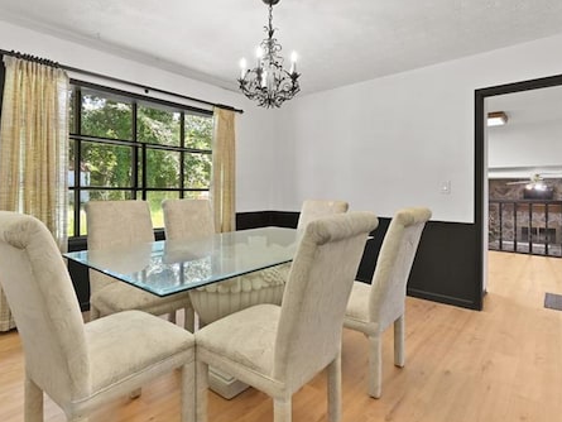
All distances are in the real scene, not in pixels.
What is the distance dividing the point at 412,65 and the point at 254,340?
3273 millimetres

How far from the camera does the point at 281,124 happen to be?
4911 mm

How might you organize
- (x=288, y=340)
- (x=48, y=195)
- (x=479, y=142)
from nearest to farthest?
(x=288, y=340), (x=48, y=195), (x=479, y=142)

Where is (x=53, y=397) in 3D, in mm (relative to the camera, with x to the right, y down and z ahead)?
(-809, 659, 1236)

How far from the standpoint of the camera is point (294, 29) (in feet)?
8.91

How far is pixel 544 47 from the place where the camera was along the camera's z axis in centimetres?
297

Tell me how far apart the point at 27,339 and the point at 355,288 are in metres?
1.68

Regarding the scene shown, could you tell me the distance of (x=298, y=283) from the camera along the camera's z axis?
1.21 meters

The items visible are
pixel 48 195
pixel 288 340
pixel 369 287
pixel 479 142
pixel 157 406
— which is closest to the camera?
pixel 288 340

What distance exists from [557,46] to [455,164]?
48.5 inches

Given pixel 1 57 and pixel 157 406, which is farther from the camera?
pixel 1 57

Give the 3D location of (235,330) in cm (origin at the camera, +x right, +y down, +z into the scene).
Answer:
(-20, 52, 154)

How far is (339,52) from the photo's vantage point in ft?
10.5

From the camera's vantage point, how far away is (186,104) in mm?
3793

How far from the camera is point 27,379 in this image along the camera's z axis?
1.39m

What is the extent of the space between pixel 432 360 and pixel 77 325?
7.00 ft

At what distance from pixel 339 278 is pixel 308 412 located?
82 centimetres

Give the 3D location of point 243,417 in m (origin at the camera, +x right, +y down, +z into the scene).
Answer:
(-0.19, 1.00, 1.72)

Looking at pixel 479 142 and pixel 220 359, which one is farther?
pixel 479 142

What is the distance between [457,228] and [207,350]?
287cm

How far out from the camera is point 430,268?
3.63 m

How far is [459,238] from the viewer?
346cm

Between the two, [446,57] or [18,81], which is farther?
[446,57]
